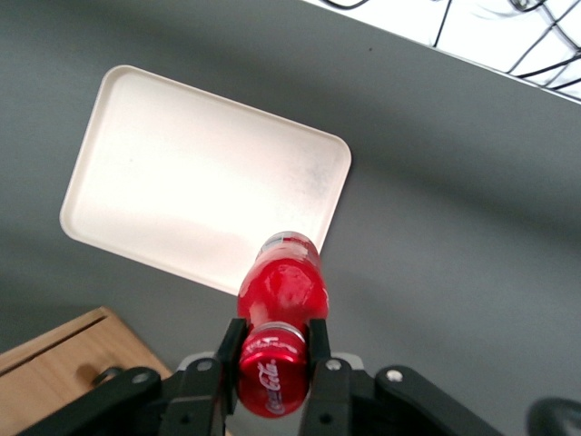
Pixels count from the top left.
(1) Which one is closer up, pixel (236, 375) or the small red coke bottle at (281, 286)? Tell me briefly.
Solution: Looks like pixel (236, 375).
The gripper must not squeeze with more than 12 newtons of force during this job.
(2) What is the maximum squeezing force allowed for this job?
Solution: The maximum squeezing force allowed is 12 newtons.
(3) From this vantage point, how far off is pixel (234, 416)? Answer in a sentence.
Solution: It's roughly 21.0 in from the lens.
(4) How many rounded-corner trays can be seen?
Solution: Just one
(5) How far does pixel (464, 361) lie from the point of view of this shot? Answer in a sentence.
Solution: I'd estimate 20.8 in.
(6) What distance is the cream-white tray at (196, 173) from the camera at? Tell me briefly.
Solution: 20.4 in, roughly.
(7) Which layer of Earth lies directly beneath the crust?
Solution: The mantle lies directly beneath the crust.
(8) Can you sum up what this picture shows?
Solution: A black gripper holds a red Coke bottle near a cream-white tray on a grey surface, with a wooden object at the lower left and dark cables at the upper right.
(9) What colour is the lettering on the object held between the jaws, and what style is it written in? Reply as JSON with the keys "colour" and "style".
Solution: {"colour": "white", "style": "flowing script"}
